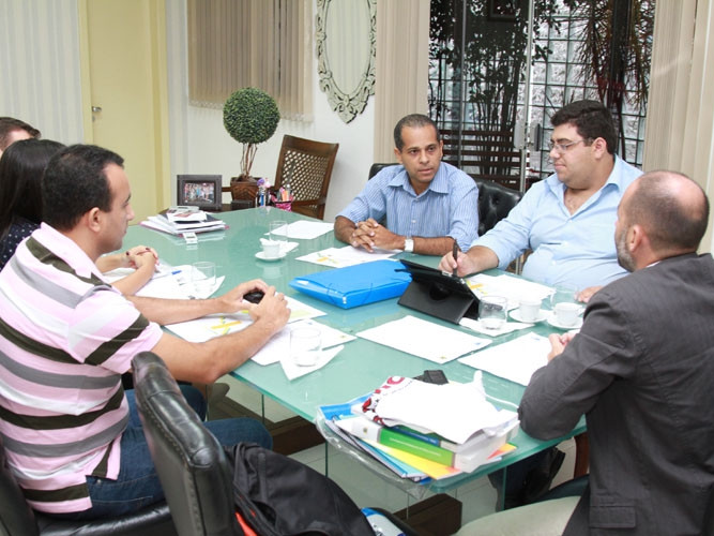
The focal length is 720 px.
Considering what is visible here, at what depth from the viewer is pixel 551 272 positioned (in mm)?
2798

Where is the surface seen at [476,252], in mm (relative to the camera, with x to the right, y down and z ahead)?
(445, -58, 2694)

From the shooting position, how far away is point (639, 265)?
5.05ft

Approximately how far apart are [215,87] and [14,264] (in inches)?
195

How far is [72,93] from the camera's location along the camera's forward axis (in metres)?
6.28

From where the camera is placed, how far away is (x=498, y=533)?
61.8 inches

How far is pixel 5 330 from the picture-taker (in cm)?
154

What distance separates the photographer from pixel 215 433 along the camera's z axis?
1923 millimetres

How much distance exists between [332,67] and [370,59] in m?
0.45

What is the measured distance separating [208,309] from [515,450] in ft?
3.42

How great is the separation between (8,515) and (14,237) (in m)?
0.92

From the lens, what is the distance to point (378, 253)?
2.90 meters

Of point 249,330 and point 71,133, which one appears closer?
point 249,330

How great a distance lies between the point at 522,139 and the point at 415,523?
276 cm

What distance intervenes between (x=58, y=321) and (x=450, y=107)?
3621 mm

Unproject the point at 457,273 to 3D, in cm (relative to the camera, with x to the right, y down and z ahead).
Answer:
(36, 2, 257)

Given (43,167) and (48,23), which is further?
(48,23)

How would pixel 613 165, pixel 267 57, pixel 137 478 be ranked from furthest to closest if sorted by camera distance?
pixel 267 57 > pixel 613 165 > pixel 137 478

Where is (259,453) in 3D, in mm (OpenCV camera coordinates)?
(-191, 363, 1414)

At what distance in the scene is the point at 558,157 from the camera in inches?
110

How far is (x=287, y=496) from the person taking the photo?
1371mm

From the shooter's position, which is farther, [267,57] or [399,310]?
[267,57]

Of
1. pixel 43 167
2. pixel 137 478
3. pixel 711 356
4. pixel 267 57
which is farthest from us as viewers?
pixel 267 57
